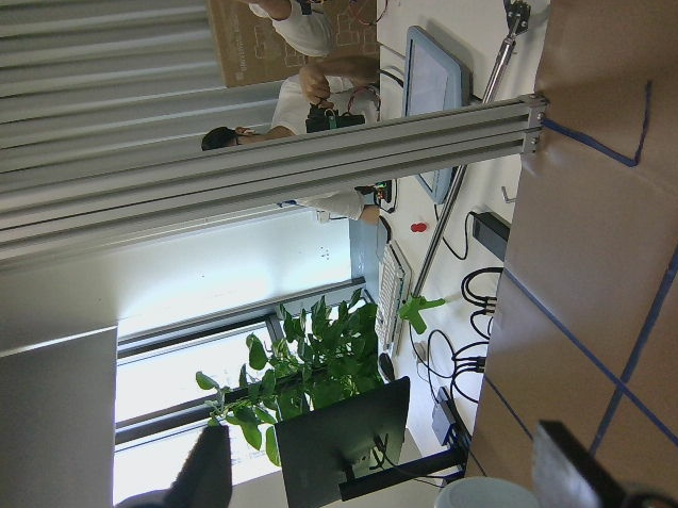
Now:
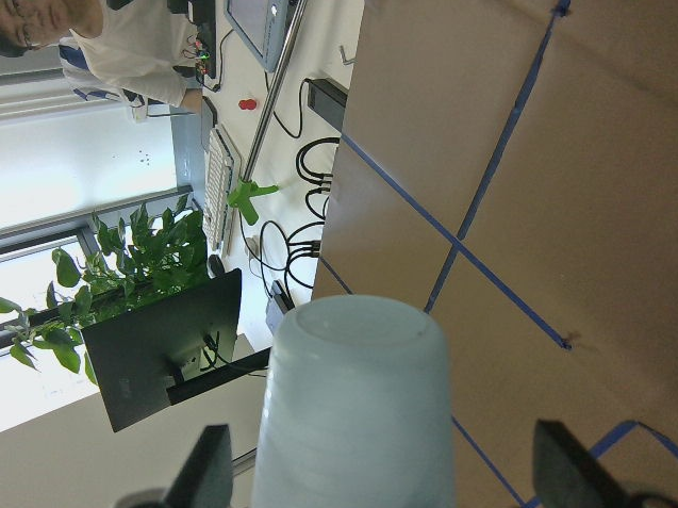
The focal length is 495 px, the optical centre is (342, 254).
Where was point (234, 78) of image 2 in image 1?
[407, 204]
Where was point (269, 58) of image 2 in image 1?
[438, 193]
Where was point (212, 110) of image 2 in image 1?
[386, 227]
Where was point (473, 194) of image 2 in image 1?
[634, 341]
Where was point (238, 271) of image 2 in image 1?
[407, 379]
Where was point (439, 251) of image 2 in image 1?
[603, 391]
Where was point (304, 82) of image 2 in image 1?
[470, 214]
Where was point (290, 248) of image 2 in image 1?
[456, 363]
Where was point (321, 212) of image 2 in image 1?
[486, 332]
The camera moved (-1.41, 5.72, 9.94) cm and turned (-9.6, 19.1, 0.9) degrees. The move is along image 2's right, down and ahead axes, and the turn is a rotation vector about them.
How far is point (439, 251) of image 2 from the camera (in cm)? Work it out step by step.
Same point in image 1: (603, 391)
Lens distortion: small
Without the rotation = (603, 391) rotated by (9.6, -19.1, -0.9) degrees = (414, 292)
Disparity in y = 292 - 251 = 41 px
Pixels from centre = 292 - 254 = 38 px
Depth = (focal length × move down - pixels from centre × move ahead) / disparity = (495 × 5.72 - 38 × 9.94) / 41 = (2831.4 - 377.72) / 41 = 2453.68 / 41 = 59.8 cm
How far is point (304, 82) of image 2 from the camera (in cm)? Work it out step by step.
Same point in image 1: (470, 214)
Lens distortion: small
Without the rotation = (470, 214) rotated by (9.6, -19.1, -0.9) degrees = (302, 130)
Disparity in y = 130 - 82 = 48 px
Pixels from centre = 130 - 254 = -124 px
Depth = (focal length × move down - pixels from centre × move ahead) / disparity = (495 × 5.72 - (-124) × 9.94) / 48 = (2831.4 - (-1232.56)) / 48 = 4063.96 / 48 = 84.7 cm
